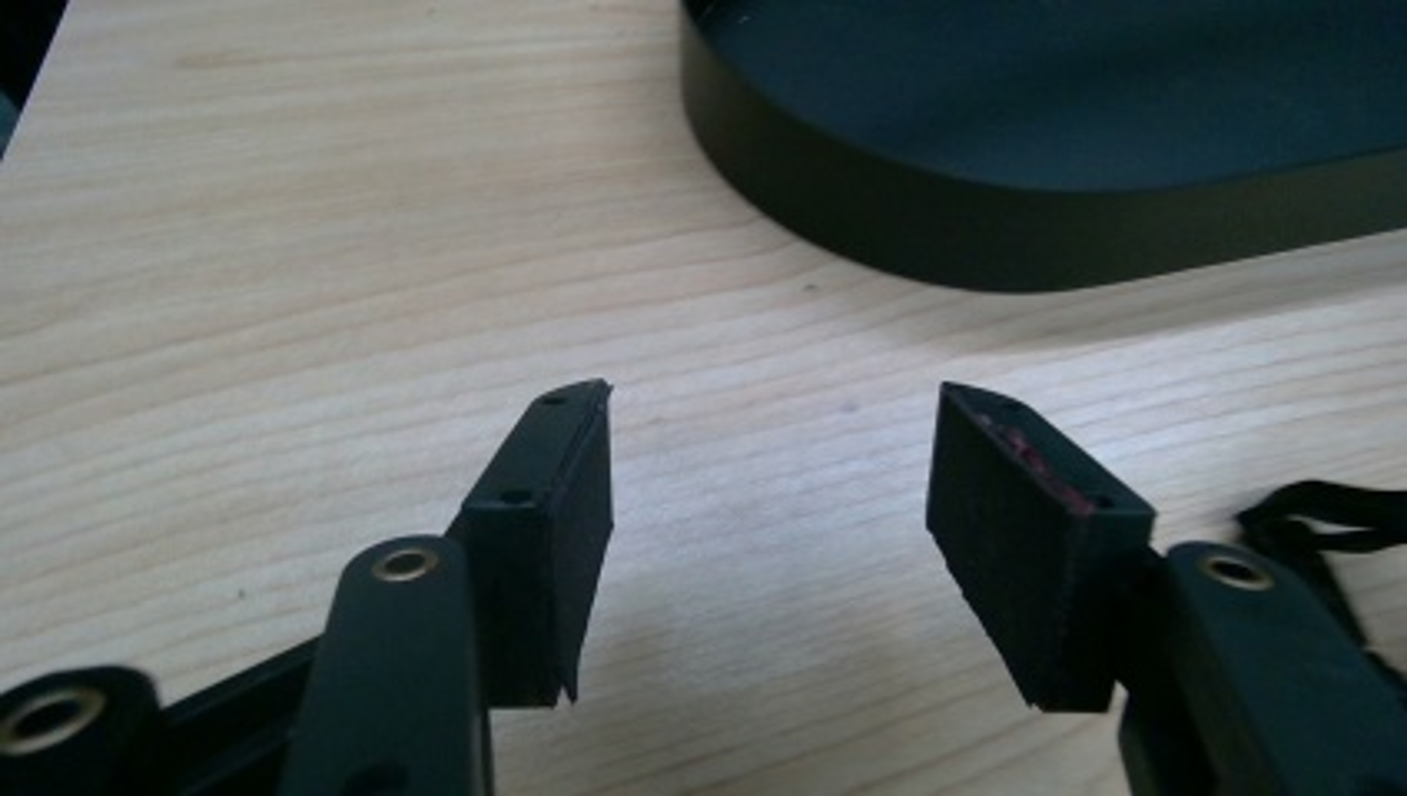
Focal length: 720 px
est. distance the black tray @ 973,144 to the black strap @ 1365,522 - 4.4 inches
